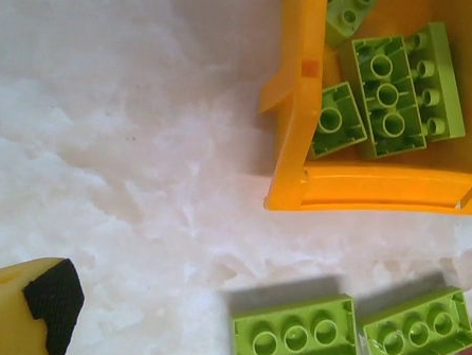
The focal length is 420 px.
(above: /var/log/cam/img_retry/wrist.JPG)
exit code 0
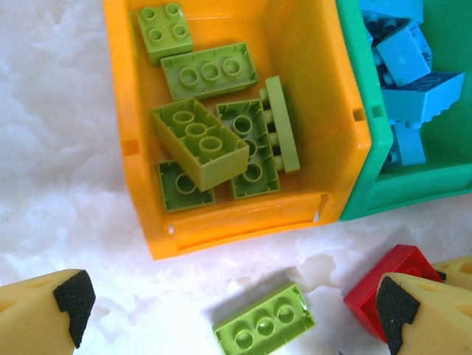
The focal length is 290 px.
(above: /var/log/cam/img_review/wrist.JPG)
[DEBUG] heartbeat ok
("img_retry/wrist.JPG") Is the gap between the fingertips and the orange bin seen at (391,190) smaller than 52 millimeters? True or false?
False.
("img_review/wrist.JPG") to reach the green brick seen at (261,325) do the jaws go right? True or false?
True.
